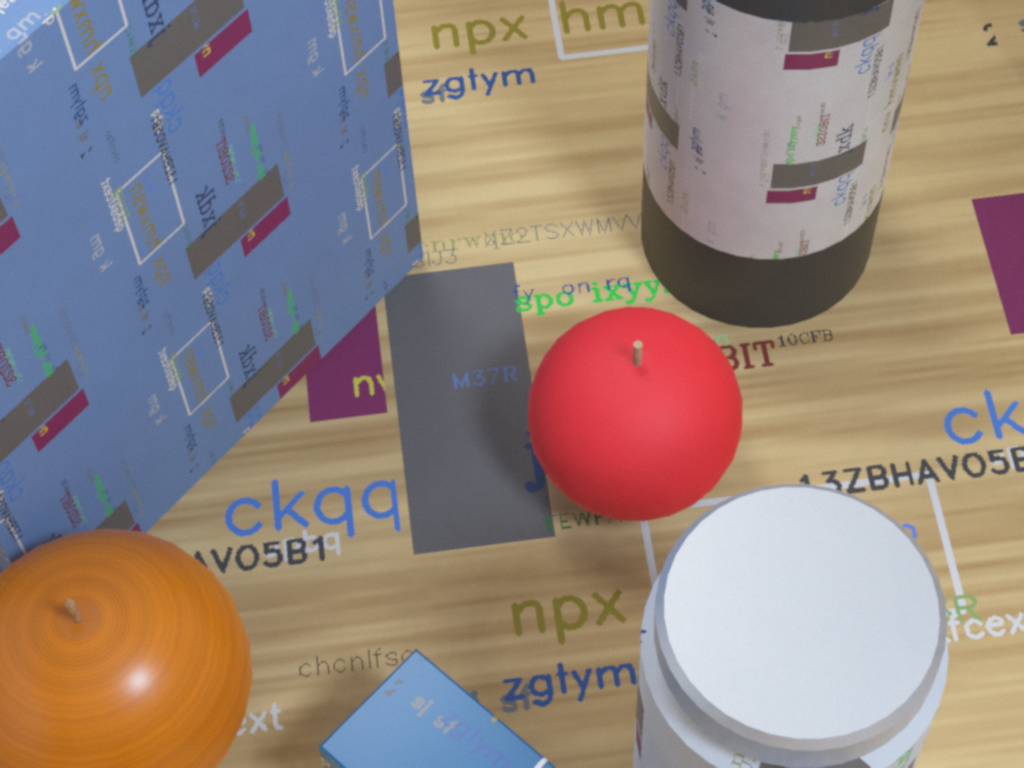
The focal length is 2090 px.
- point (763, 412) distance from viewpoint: 65.5 cm
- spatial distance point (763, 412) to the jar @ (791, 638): 18.9 cm
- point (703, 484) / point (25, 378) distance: 19.6 cm
